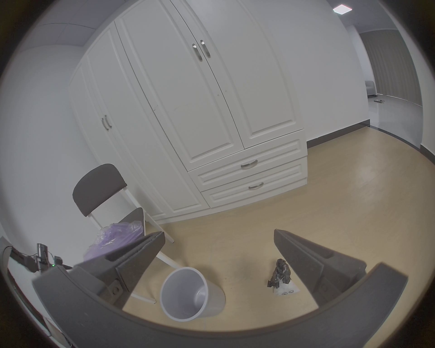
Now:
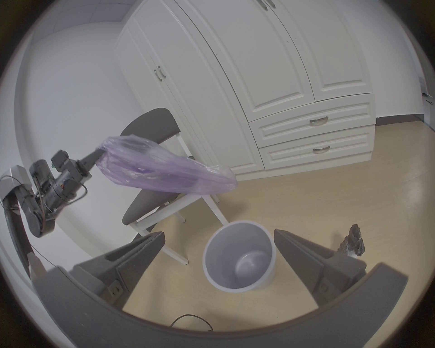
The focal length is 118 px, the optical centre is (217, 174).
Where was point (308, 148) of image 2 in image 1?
[244, 186]
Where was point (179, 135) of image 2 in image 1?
[126, 189]
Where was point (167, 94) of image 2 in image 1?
[114, 143]
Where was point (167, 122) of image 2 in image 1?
[113, 178]
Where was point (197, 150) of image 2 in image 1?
[147, 195]
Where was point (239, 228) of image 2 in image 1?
[184, 272]
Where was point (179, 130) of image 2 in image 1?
[125, 184]
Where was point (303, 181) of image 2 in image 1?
[244, 214]
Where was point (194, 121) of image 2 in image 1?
[140, 170]
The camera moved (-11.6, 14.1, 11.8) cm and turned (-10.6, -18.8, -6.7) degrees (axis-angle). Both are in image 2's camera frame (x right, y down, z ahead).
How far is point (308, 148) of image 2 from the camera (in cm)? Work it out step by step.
Match in image 1: (244, 186)
Lens distortion: too large to triangulate
Estimated depth ≈ 60.3 cm
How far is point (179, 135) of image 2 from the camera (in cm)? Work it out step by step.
Match in image 1: (126, 189)
Lens distortion: too large to triangulate
Estimated depth ≈ 67.6 cm
